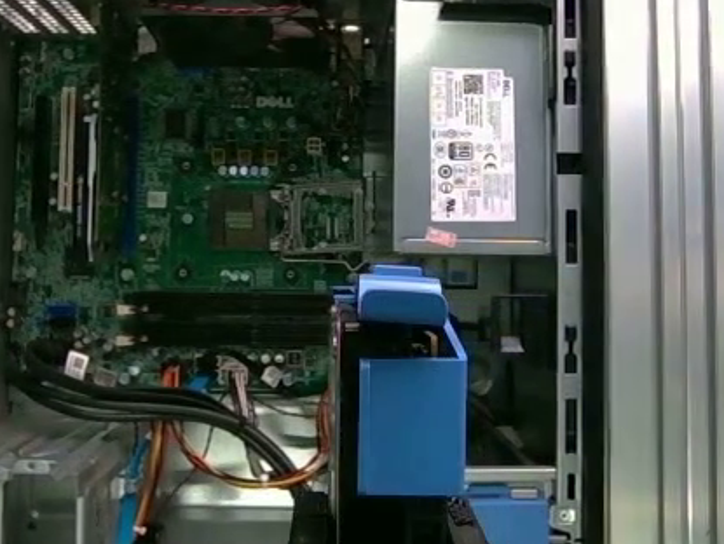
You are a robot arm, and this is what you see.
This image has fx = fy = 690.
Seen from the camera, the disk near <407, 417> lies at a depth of 12.6 cm.
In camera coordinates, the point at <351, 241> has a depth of 47.8 cm.
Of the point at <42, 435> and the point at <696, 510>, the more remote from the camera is the point at <696, 510>.
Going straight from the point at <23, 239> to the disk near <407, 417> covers 42.2 cm.
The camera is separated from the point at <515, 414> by 48.0 cm.
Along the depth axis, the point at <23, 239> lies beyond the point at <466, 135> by 12.3 cm.
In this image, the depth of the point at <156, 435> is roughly 42.0 cm.
